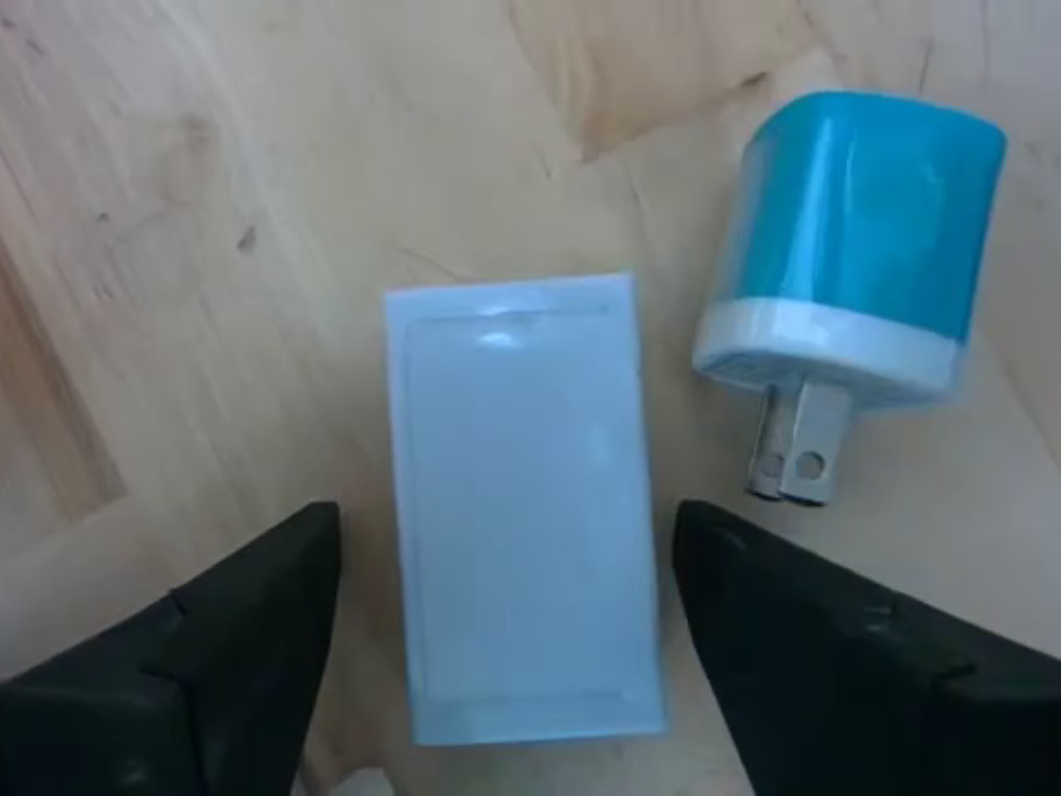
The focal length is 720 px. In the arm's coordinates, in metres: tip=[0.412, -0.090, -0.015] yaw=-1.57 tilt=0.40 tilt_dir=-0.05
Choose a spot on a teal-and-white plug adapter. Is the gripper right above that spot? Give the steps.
Teal-and-white plug adapter: at (849, 233)
Going straight down, the gripper lands at: (512, 529)
Error right in the image ≈ 0.036 m
Error up in the image ≈ 0.037 m
Image right, in the arm's axes = (cos(yaw), sin(yaw)) = (cos(-1.57), sin(-1.57)) = (0.001, -1.000)
Image up, in the arm's axes = (-sin(yaw), cos(yaw)) = (1.000, 0.001)
Move = error right × image right + error up × image up = 0.036 × (0.001, -1.000) + 0.037 × (1.000, 0.001) = (0.037, -0.036) m
Target = tip + move = (0.412, -0.090) + (0.037, -0.036) = (0.449, -0.126) m
Distance to move = √(0.037² + (-0.036)²) = 0.052 m
Lined up (within 0.02 m)? 0.052 ≥ 0.02, so no
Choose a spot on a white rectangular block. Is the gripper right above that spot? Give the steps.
White rectangular block: at (522, 498)
Going straight down, the gripper lands at: (512, 529)
Error right in the image ≈ -0.001 m
Error up in the image ≈ 0.006 m
Image right, in the arm's axes = (cos(yaw), sin(yaw)) = (cos(-1.57), sin(-1.57)) = (0.001, -1.000)
Image up, in the arm's axes = (-sin(yaw), cos(yaw)) = (1.000, 0.001)
Move = error right × image right + error up × image up = -0.001 × (0.001, -1.000) + 0.006 × (1.000, 0.001) = (0.006, 0.001) m
Target = tip + move = (0.412, -0.090) + (0.006, 0.001) = (0.418, -0.089) m
Distance to move = √(0.006² + 0.001²) = 0.006 m
Lined up (within 0.02 m)? 0.006 < 0.02, so yes
